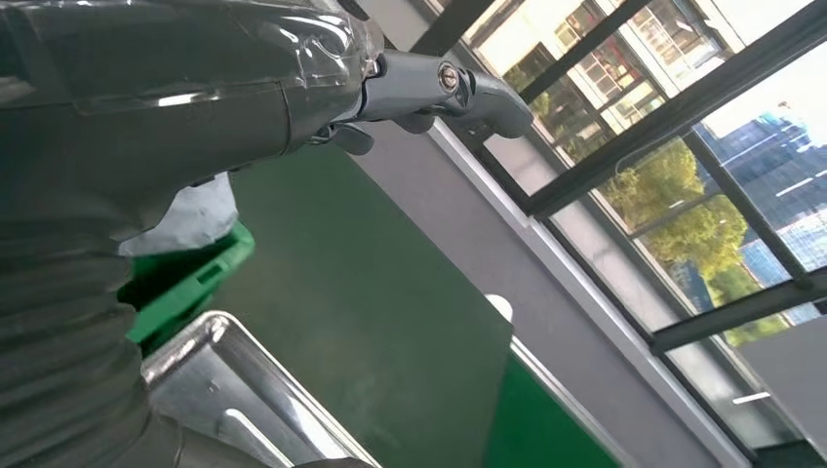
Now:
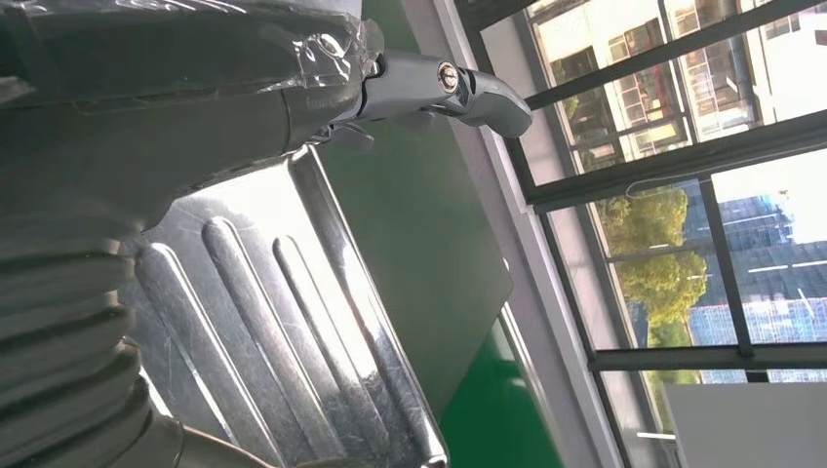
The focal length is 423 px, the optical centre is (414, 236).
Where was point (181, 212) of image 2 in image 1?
hidden
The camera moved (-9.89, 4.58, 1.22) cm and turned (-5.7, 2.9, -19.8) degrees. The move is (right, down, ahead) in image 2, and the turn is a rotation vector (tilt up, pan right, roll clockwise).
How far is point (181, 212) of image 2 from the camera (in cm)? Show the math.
In image 1: hidden, so can't triangulate
Estimated depth ~ 25.8 cm
